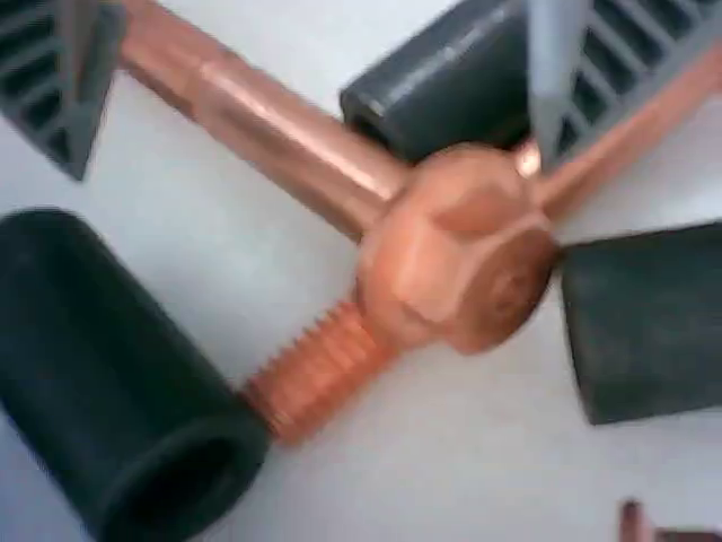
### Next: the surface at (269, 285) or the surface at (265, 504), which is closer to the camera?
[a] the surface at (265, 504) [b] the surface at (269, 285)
[b] the surface at (269, 285)

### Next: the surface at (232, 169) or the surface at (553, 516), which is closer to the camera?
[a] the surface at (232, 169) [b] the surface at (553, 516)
[a] the surface at (232, 169)

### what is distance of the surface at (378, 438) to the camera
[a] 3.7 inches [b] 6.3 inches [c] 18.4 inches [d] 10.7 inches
[b] 6.3 inches

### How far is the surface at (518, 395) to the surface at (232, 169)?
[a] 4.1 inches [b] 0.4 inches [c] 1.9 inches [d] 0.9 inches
[a] 4.1 inches

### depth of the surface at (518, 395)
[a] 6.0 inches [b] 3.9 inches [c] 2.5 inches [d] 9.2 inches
[a] 6.0 inches

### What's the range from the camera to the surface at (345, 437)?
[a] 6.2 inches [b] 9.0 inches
[a] 6.2 inches

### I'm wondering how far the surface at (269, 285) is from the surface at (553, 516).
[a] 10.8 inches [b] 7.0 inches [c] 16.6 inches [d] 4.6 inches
[d] 4.6 inches

